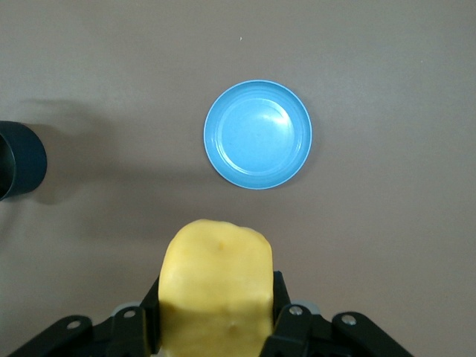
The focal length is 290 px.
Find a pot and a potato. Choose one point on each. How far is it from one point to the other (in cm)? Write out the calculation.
Pot: pixel (19, 160), depth ≈ 54.7 cm
Potato: pixel (216, 287), depth ≈ 12.4 cm
Offset across the image ≈ 42.1 cm
Depth offset = 54.7 - 12.4 = 42.3 cm
Straight-line distance = √(offset across the image² + depth offset²) = √(42.1² + 42.3²) = 59.7 cm
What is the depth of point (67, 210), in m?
0.63
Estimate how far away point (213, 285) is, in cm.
12.4
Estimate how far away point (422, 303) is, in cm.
55.0
